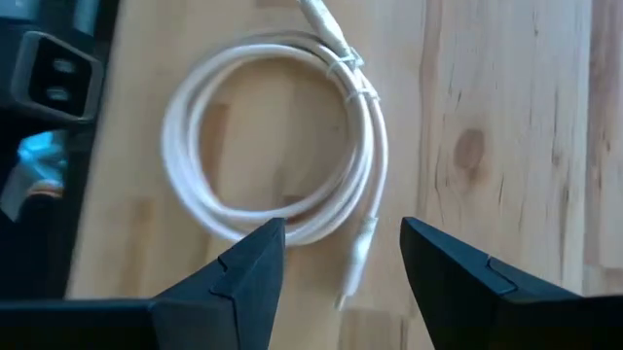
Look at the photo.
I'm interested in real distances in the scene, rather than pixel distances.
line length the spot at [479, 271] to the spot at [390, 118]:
5.8 inches.
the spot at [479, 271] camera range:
2.6 inches.
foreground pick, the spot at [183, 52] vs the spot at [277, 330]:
The spot at [277, 330].
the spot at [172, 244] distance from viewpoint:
8.3 inches.
